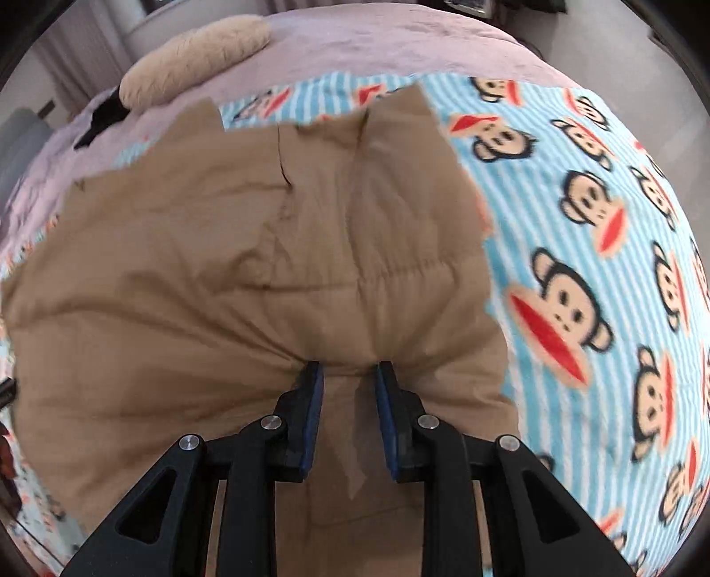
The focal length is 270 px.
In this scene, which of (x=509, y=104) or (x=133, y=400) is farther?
(x=509, y=104)

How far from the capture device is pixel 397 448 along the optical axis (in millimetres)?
69

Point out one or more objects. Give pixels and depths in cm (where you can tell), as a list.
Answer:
- lilac bedspread (377, 45)
- beige fluffy cushion (195, 62)
- blanket (599, 266)
- jacket (222, 266): 12.7 cm

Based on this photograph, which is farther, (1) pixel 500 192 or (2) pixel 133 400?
(1) pixel 500 192

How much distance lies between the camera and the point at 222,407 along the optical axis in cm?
11.7

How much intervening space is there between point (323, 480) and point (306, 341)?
6.5 centimetres

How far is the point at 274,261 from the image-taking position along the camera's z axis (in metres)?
0.129

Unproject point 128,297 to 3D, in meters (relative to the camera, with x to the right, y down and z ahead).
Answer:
(-0.126, -0.003, 0.119)

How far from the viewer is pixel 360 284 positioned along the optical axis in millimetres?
123

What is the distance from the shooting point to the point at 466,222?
0.413 ft

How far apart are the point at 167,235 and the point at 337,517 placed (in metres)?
0.175

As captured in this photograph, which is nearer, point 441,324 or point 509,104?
point 441,324

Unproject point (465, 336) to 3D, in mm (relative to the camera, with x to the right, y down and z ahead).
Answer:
(56, 16, 121)

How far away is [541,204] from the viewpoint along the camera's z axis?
160mm

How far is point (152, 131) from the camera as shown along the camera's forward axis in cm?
29.1

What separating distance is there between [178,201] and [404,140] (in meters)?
0.145

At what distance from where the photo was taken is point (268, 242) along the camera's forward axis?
5.19 inches

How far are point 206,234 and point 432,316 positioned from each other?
12.6 centimetres
